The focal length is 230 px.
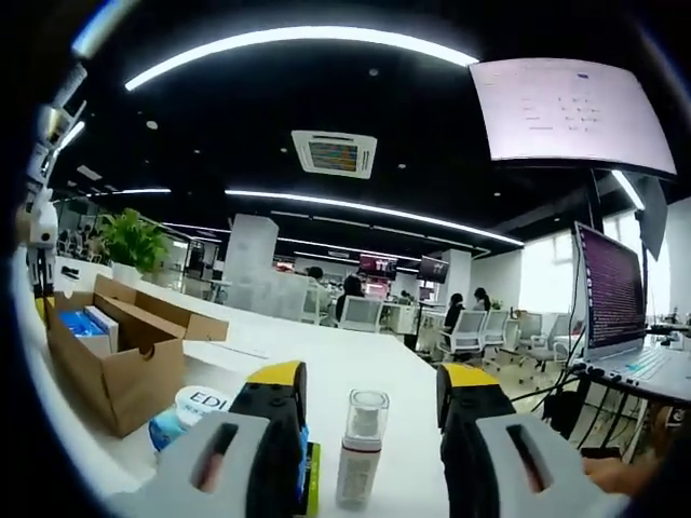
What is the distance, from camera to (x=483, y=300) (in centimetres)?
302.7

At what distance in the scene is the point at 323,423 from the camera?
0.854ft

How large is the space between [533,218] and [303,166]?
403.6 centimetres

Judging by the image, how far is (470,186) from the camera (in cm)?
290.1

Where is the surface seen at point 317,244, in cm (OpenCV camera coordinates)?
(-94.1, -39.8, 458.6)

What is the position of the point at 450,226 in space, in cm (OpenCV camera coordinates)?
(165.5, -72.3, 409.8)

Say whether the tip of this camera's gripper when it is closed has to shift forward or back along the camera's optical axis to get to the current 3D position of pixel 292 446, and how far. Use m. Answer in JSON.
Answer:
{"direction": "back", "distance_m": 0.068}

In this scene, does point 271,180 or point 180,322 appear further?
point 271,180

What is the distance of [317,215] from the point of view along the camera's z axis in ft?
14.74

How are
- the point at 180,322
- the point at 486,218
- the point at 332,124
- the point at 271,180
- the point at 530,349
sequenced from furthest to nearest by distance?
the point at 486,218 → the point at 271,180 → the point at 530,349 → the point at 332,124 → the point at 180,322

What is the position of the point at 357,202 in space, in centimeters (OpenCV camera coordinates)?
(-10.6, -107.1, 386.7)

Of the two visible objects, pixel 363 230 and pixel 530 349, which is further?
pixel 363 230

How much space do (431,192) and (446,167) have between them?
0.66 metres

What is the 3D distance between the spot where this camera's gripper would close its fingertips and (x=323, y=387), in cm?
33.3

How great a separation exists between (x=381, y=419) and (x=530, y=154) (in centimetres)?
56.1

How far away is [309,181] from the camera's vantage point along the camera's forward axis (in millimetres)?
3327

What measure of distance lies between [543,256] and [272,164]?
533.6 centimetres

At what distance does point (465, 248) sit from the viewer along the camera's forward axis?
504.7cm

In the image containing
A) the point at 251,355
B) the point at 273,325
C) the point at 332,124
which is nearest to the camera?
the point at 251,355

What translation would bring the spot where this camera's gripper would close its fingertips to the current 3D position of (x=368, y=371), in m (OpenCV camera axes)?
(0.000, 0.216, 0.400)

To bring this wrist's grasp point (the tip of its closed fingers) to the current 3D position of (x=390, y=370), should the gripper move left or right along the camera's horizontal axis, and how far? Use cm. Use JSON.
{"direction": "right", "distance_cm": 5.8}

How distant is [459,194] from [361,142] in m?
1.78

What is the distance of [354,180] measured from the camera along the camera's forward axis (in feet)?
10.55

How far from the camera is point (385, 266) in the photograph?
3492mm

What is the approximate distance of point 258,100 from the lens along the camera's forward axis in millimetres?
1735

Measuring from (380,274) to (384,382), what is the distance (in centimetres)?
301.6

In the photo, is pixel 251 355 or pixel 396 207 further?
pixel 396 207
